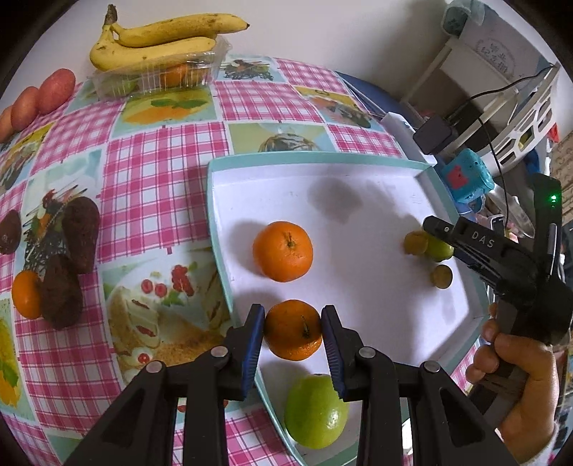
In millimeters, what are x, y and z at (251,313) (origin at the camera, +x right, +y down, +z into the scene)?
(-19, 31, 106)

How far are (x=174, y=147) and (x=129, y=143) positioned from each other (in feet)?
0.160

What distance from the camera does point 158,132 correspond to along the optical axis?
0.515 ft

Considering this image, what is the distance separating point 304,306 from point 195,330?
0.232ft

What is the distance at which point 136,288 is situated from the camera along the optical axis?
0.119m

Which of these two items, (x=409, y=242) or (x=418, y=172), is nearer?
(x=409, y=242)

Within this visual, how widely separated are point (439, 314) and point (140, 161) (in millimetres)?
326

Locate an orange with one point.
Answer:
(26,299)

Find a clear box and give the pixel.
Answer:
(154,76)

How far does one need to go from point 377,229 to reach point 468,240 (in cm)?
9.0

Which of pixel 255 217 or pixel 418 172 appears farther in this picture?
pixel 418 172

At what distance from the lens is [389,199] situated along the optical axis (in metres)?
0.220

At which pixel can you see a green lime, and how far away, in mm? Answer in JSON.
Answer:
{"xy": [315, 410], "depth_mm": 96}

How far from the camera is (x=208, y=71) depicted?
0.191m

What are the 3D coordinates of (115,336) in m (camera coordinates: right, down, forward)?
(-0.114, 0.056, 0.103)

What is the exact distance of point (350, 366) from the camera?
0.070 metres

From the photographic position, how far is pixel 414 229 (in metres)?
0.218

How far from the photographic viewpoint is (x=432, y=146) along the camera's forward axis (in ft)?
0.817

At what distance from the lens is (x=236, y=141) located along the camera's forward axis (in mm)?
180

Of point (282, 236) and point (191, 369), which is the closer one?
point (191, 369)

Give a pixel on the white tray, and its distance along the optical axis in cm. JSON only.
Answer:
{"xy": [358, 186], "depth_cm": 21.1}

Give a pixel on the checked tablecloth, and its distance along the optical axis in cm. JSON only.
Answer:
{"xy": [154, 172], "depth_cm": 14.8}
